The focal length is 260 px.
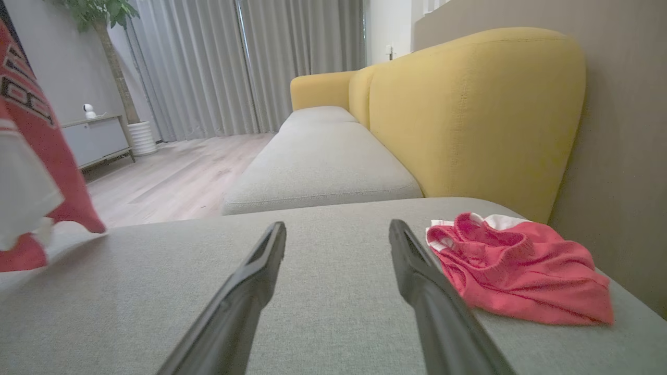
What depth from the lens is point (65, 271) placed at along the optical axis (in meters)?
0.359

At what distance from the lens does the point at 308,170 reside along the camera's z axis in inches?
29.56

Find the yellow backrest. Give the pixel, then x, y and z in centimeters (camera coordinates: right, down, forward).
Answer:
(468, 114), at (28.9, -20.1, 54.4)

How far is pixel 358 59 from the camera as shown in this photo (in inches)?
133.95

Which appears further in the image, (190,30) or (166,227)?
(190,30)

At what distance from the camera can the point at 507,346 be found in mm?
223

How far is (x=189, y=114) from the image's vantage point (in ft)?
11.928

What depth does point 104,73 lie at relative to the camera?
2740 millimetres

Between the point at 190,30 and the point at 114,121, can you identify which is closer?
the point at 114,121

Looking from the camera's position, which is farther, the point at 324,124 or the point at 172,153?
the point at 172,153

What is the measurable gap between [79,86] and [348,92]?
2.713 m

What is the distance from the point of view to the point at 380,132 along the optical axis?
128.4cm

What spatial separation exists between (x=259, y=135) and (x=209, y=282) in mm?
3599

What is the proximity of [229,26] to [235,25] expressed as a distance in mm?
89

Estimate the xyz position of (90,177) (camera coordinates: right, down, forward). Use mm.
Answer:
(-2318, -293, 2360)

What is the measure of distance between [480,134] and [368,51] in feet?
10.053

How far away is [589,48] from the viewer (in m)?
0.525

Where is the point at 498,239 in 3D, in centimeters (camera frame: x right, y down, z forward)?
(19.1, 3.7, 29.5)
